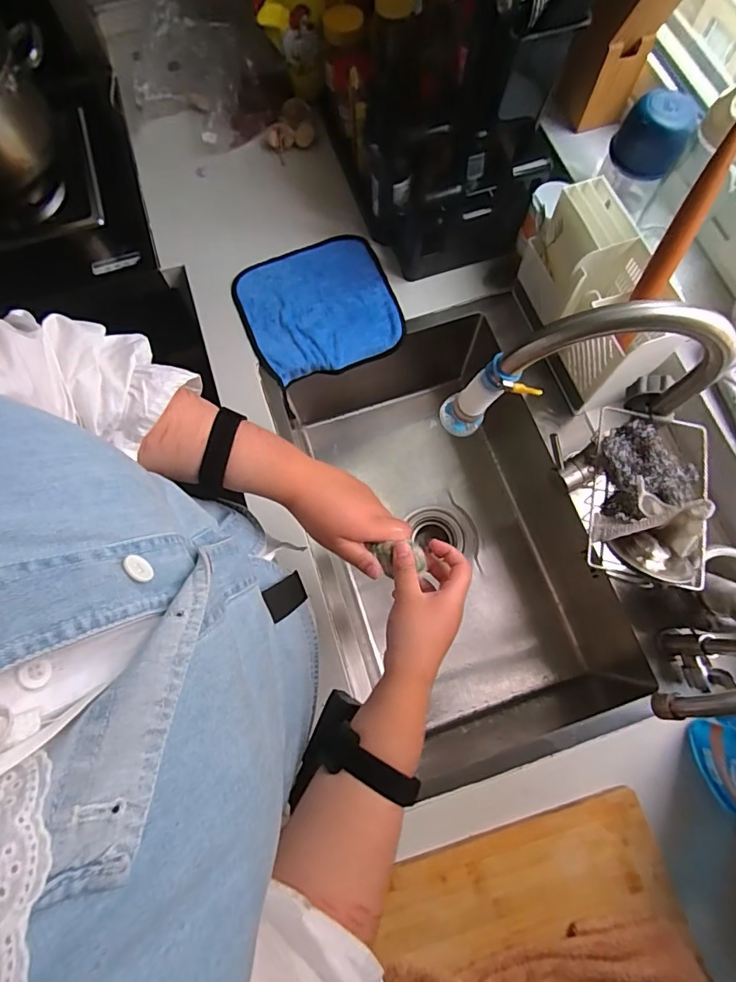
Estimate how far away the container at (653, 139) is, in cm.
61.1
